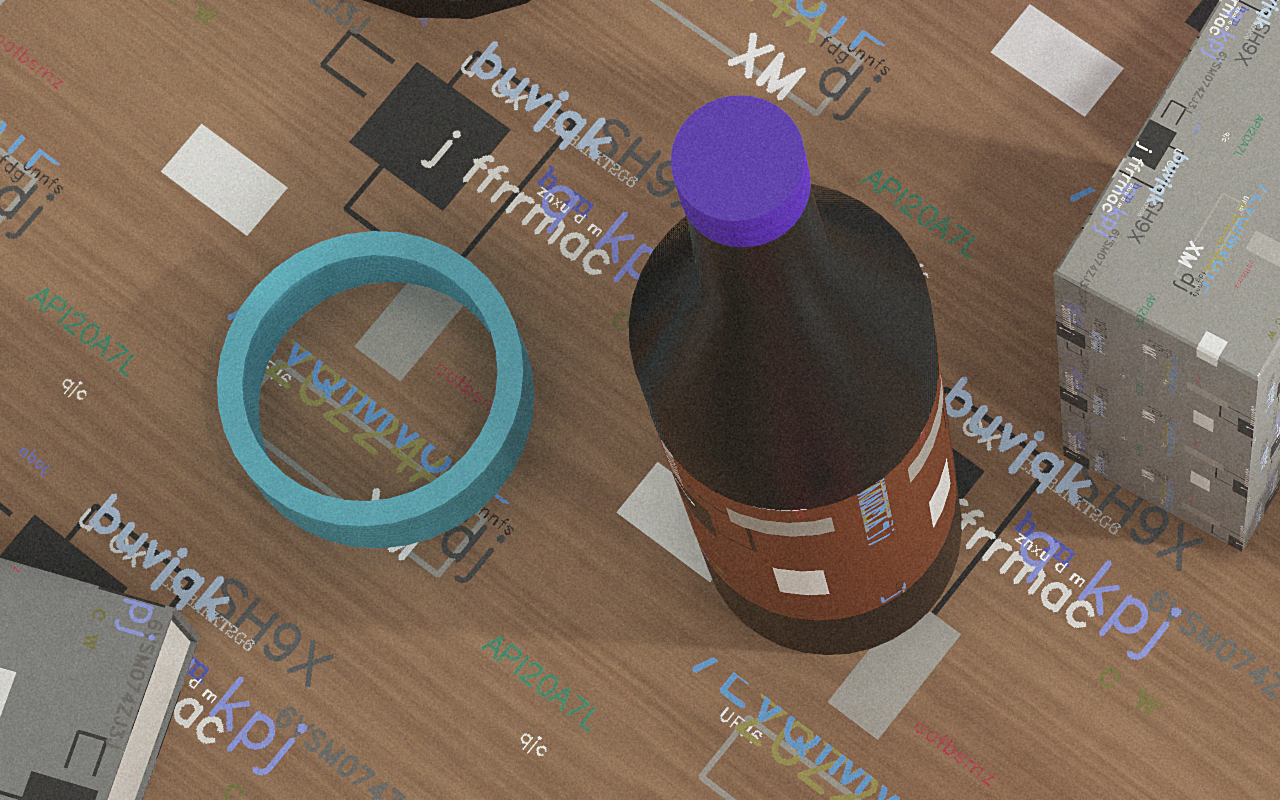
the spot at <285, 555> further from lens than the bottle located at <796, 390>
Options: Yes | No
Yes
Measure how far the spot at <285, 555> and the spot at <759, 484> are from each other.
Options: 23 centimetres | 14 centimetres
23 centimetres
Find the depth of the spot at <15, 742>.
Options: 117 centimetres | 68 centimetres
117 centimetres
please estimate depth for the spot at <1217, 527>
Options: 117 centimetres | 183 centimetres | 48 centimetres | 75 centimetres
117 centimetres
